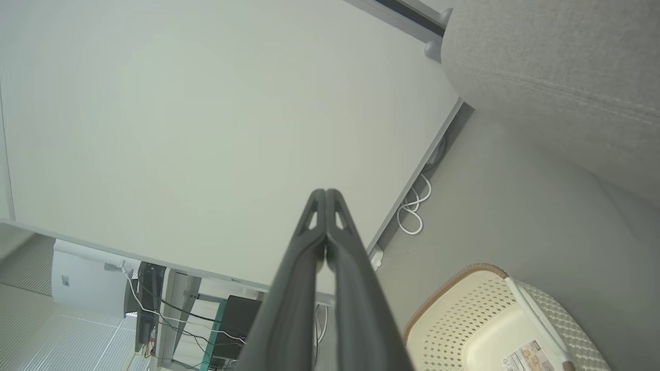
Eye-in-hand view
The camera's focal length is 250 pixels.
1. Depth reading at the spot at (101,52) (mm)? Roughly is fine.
578
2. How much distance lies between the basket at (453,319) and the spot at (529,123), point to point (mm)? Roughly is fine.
426
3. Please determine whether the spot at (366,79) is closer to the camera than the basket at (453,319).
No
